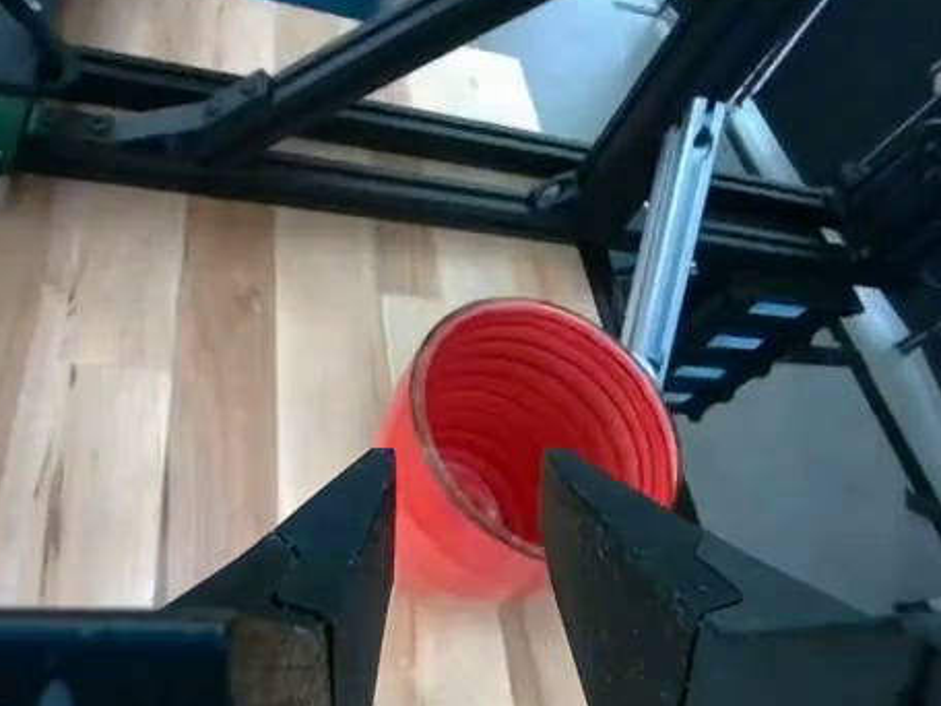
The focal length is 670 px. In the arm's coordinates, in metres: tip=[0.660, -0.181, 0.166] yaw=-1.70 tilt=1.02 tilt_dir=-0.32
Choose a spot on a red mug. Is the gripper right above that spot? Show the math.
Red mug: at (521, 384)
Spot straight below the gripper: (314, 682)
Error right in the image ≈ 0.053 m
Error up in the image ≈ 0.084 m
Image right, in the arm's axes = (cos(yaw), sin(yaw)) = (cos(-1.70), sin(-1.70)) = (-0.129, -0.992)
Image up, in the arm's axes = (-sin(yaw), cos(yaw)) = (0.992, -0.129)
Move = error right × image right + error up × image up = 0.053 × (-0.129, -0.992) + 0.084 × (0.992, -0.129) = (0.076, -0.063) m
Target = tip + move = (0.660, -0.181) + (0.076, -0.063) = (0.736, -0.244) m
Distance to move = √(0.076² + (-0.063)²) = 0.099 m
Lined up (within 0.02 m)? 0.099 ≥ 0.02, so no
